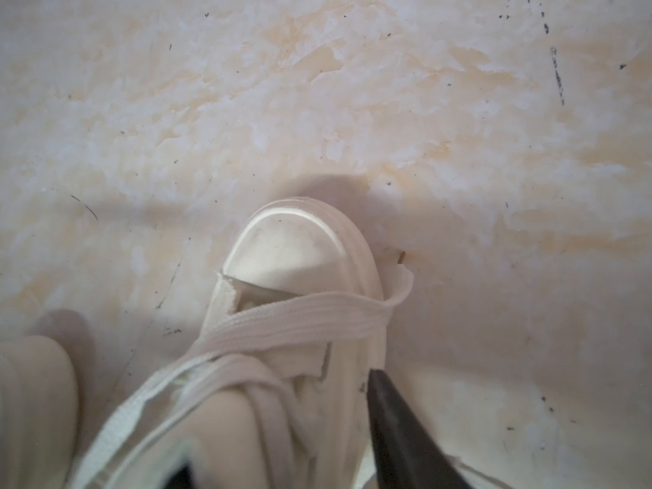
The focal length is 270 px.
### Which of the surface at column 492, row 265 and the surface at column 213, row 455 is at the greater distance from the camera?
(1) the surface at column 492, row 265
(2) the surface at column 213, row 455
1

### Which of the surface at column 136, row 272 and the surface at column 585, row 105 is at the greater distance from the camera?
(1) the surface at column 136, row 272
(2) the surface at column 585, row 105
1

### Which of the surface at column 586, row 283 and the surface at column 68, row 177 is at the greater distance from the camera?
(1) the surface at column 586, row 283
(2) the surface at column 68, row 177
2

